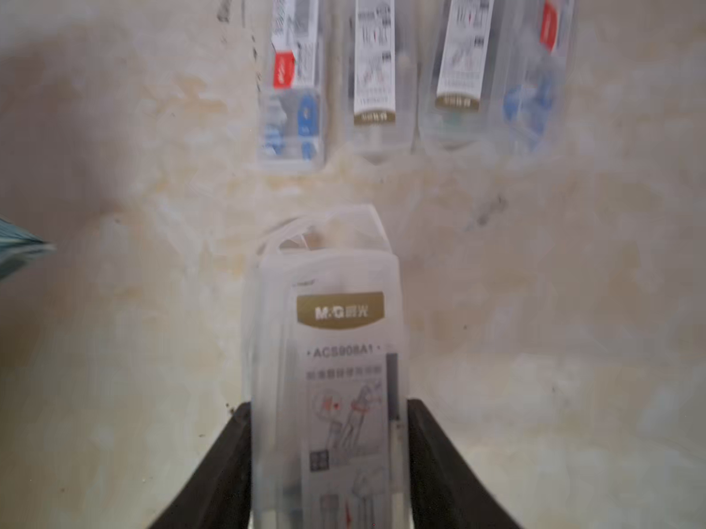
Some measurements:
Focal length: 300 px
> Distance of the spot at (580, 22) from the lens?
~197 millimetres.
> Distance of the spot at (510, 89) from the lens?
~181 millimetres.
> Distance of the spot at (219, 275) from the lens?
~184 millimetres.
